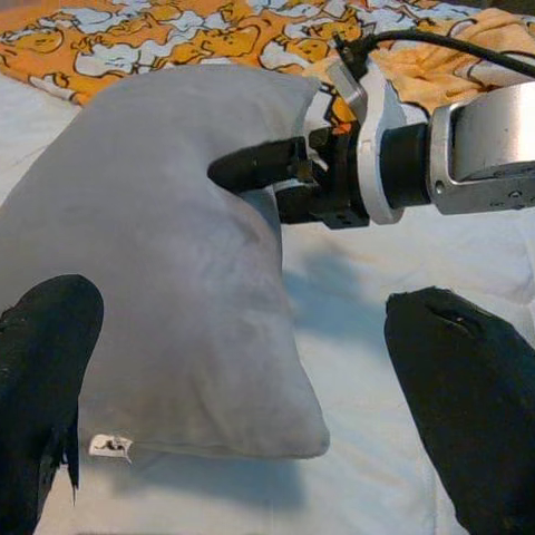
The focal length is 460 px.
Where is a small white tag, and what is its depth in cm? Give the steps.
Position in the image: (108, 445)
Edges: (90, 443), (129, 450)
Size in pixels = sqrt((129 - 90)**2 + (450 - 443)**2) = 40 px
True size ~ 2.4 cm
Distance from the camera = focal length * true size / size in pixels = 460 * 2.4 / 40 = 27.6 cm
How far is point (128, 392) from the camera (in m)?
0.23
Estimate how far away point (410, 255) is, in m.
0.44
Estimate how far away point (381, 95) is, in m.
0.26
